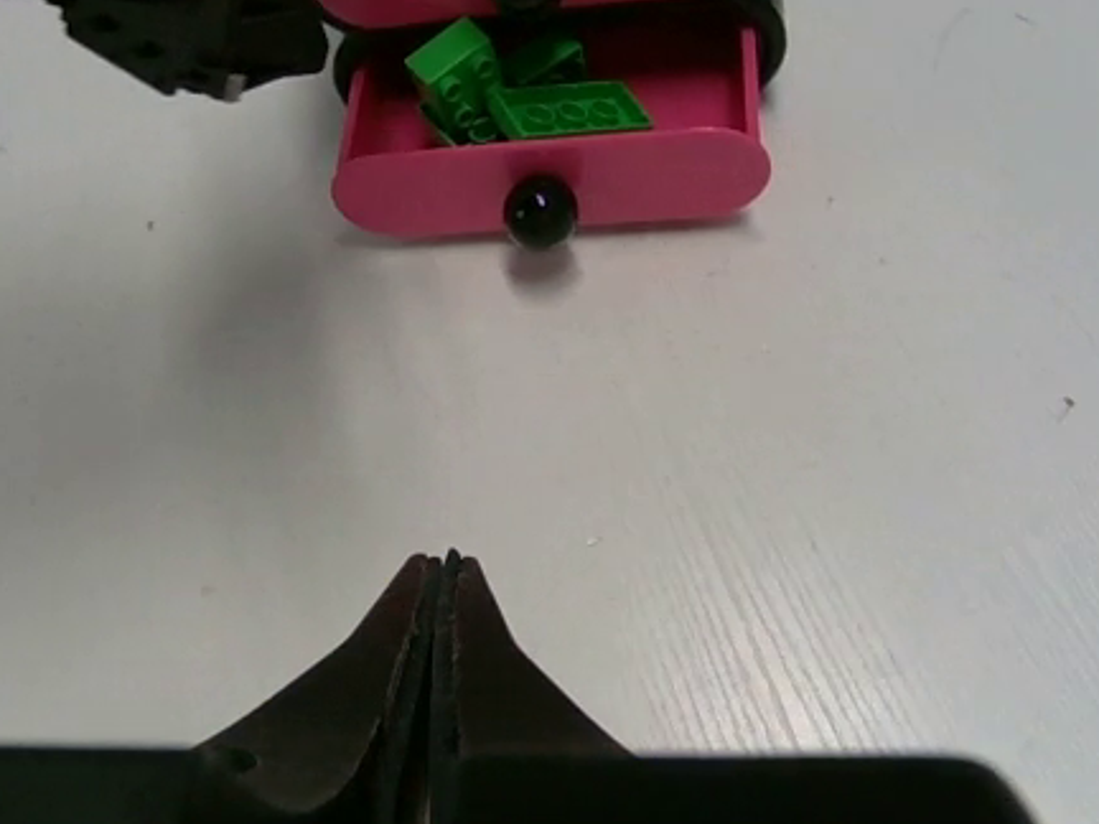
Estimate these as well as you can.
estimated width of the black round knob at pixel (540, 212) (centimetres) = 3
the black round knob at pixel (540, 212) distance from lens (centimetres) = 39
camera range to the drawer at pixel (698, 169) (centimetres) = 39
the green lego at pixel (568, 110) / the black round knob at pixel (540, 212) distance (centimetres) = 6
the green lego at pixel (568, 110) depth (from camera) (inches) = 16
